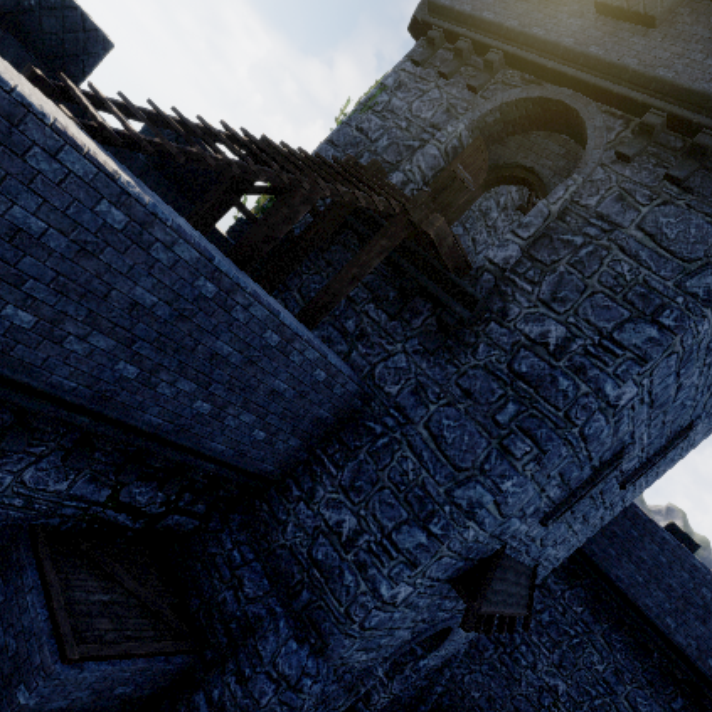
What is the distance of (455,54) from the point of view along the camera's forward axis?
43.3 feet

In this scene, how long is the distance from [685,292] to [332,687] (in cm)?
929

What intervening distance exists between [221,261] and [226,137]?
272cm

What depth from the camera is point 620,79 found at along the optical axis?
10680 millimetres

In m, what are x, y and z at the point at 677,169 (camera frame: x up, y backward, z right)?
(3.12, -9.72, 5.38)

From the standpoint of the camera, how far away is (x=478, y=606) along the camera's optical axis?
10.0 metres

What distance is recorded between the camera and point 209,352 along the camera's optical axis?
7.45m

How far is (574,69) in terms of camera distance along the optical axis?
11212 mm

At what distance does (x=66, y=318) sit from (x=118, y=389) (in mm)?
1335

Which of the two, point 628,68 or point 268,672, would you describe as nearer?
point 268,672

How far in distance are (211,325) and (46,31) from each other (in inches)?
196

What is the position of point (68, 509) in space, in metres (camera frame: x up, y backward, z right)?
(-2.52, -8.38, -4.73)

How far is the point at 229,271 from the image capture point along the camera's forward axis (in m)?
6.85

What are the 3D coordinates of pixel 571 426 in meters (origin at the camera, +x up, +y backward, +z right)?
(-1.17, -8.93, 3.45)

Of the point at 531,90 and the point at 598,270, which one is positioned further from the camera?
the point at 531,90

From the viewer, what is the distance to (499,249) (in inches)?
414

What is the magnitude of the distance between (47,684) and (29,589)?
136 centimetres

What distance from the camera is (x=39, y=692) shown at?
6775mm

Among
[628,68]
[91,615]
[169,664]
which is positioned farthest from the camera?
[628,68]

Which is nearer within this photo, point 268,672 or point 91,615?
point 91,615

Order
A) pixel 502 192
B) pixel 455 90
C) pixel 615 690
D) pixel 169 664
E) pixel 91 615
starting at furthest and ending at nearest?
pixel 615 690, pixel 502 192, pixel 455 90, pixel 169 664, pixel 91 615

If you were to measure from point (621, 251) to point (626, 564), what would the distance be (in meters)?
14.2

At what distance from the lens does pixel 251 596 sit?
9415 mm
